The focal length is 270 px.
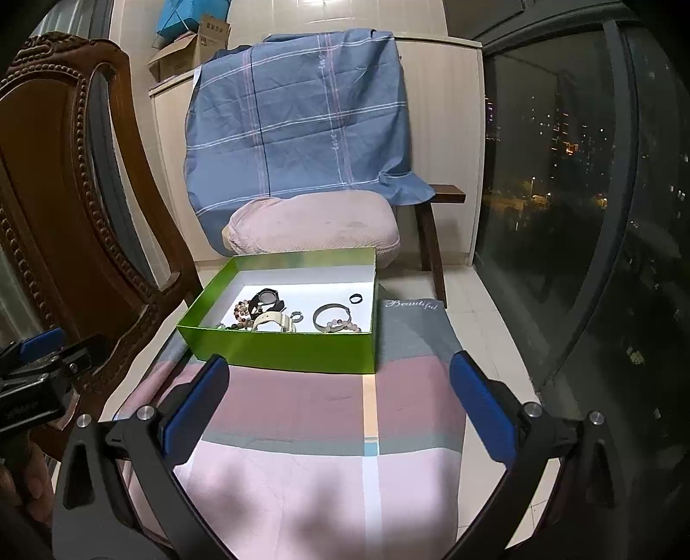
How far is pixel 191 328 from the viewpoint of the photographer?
316 mm

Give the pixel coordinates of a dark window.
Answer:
(581,194)

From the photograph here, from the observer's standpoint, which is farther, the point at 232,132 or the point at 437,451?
the point at 232,132

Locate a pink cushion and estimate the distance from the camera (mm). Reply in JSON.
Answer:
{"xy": [315, 224], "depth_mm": 549}

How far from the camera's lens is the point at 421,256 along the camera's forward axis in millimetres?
1218

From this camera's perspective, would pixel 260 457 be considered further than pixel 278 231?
No

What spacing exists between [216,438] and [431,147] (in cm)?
115.8

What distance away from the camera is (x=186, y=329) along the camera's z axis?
1.051 ft

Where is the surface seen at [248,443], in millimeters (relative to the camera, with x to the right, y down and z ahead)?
(-105, 184, 244)

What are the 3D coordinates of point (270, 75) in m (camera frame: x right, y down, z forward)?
(-0.284, -0.820, 0.804)

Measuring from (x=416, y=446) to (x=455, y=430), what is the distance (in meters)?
0.054

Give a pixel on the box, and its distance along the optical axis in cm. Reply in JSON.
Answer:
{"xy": [285, 346], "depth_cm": 30.1}

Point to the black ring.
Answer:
(355, 297)

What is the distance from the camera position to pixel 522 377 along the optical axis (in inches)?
27.27

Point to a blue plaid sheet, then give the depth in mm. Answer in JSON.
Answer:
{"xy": [297, 120], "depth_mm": 913}

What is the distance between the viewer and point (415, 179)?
3.120ft

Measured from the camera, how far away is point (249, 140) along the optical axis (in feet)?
3.079

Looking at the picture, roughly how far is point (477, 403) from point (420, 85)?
1.142 meters

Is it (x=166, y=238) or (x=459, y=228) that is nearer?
(x=166, y=238)

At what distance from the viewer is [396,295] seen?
112.6 centimetres

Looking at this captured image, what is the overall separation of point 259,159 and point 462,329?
1043mm

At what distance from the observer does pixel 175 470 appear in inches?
7.97
